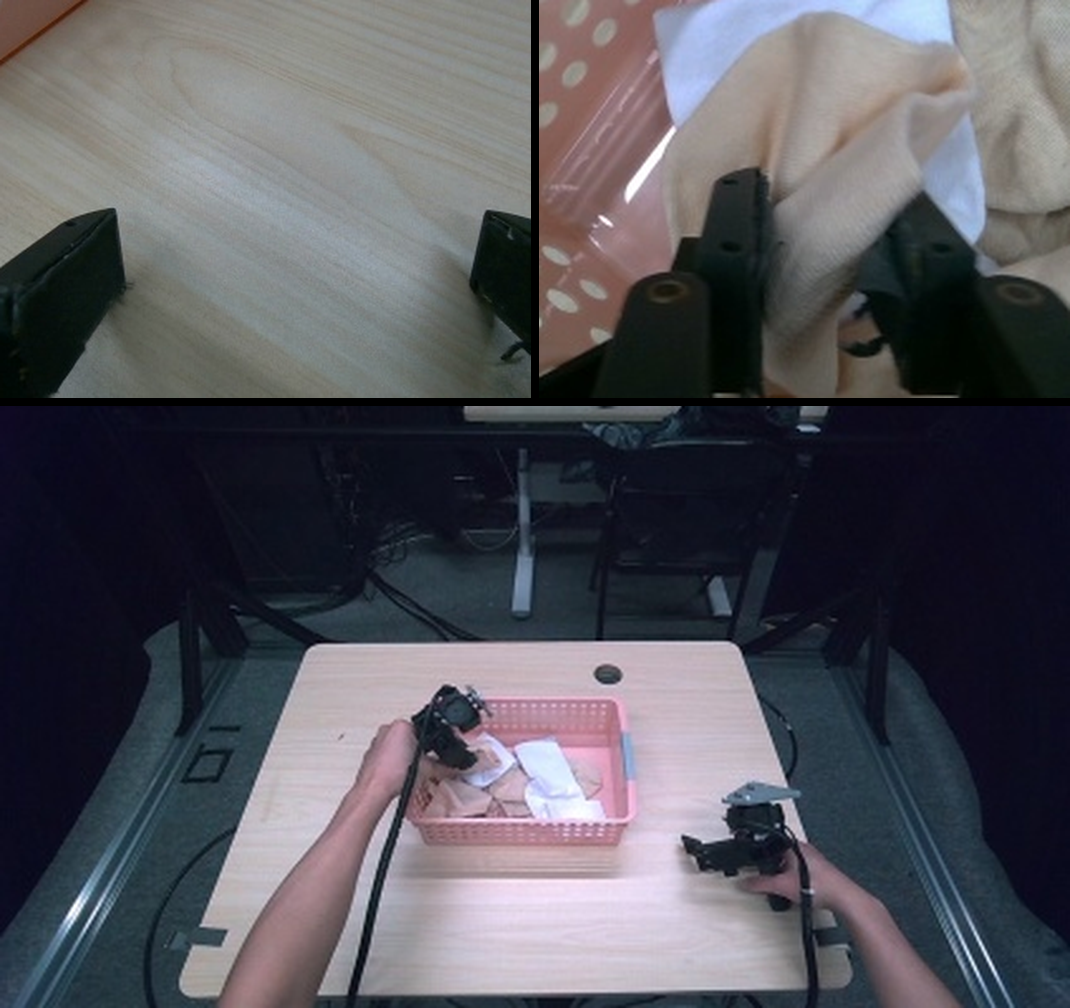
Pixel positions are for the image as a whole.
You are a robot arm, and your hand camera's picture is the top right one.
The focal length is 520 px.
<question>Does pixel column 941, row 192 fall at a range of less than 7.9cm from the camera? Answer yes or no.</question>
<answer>no</answer>
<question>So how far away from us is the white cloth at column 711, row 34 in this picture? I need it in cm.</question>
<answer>15cm</answer>
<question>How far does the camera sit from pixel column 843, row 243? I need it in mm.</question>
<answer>87mm</answer>
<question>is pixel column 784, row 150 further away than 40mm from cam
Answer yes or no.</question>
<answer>yes</answer>
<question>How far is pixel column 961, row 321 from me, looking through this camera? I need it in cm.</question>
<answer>8cm</answer>
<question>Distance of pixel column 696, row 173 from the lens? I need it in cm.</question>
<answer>11cm</answer>
